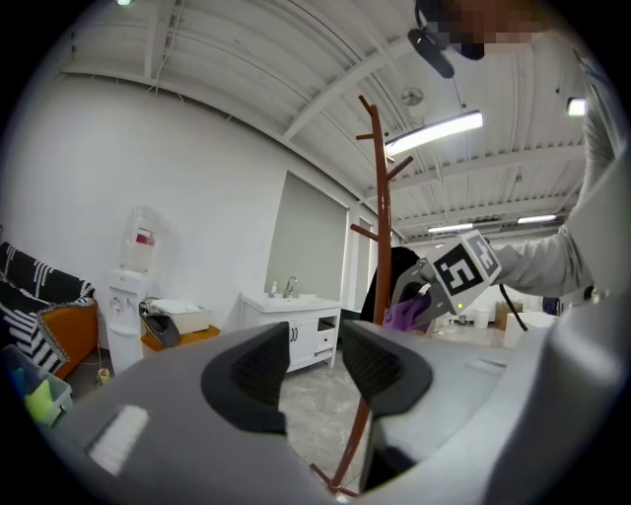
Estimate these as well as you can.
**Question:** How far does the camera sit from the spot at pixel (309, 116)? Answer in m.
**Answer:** Its depth is about 1.25 metres.

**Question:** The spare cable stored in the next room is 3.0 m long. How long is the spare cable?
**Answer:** The spare cable is 3.0 m long.

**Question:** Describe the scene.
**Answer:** A fisheye view past two dark gripper fingers shows a room with white walls, a beamed ceiling and a grey floor. A brown coat rack stands near the middle, with a white sink cabinet and a water dispenser to its left and an orange seat with a black-and-white patterned cover at the far left. On the right, another gripper with a black-and-white marker holds something purple.

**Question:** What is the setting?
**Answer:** A large white-walled indoor room

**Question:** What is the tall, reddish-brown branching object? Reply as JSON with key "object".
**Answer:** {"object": "coat rack"}

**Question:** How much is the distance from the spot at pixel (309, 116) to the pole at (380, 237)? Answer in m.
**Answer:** Just about 1.67 metres.

